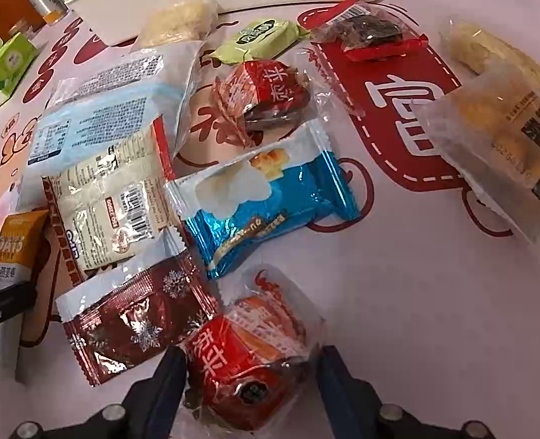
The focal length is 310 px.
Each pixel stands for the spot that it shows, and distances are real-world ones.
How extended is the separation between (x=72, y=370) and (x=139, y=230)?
9.2cm

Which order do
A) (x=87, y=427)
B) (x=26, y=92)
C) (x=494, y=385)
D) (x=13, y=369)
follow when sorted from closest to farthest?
(x=87, y=427) → (x=494, y=385) → (x=13, y=369) → (x=26, y=92)

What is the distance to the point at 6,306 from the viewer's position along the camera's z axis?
0.406ft

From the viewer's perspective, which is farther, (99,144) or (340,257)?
(99,144)

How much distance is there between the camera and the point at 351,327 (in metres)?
0.124

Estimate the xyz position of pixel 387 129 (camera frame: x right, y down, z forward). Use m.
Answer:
(0.068, -0.054, 0.166)

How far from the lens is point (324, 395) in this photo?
0.095 metres

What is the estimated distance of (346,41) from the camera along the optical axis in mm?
199

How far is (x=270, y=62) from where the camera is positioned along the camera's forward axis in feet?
0.526

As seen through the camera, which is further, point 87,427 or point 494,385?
point 494,385

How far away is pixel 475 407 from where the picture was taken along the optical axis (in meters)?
0.097

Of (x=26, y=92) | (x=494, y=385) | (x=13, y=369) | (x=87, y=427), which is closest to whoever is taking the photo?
(x=87, y=427)

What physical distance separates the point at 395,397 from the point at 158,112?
0.638 ft

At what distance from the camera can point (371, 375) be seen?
0.372 ft

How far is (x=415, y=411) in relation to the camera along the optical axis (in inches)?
4.06

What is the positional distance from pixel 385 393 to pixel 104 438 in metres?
0.109

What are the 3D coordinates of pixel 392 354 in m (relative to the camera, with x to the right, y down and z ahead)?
(0.054, 0.056, 0.116)

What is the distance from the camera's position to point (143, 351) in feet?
0.417

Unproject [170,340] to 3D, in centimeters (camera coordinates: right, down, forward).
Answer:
(-4.6, 5.5, 12.8)

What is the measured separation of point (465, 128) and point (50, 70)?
467 millimetres

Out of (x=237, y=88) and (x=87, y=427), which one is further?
(x=237, y=88)

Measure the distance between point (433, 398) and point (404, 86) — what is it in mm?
184

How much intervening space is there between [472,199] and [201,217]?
0.459ft
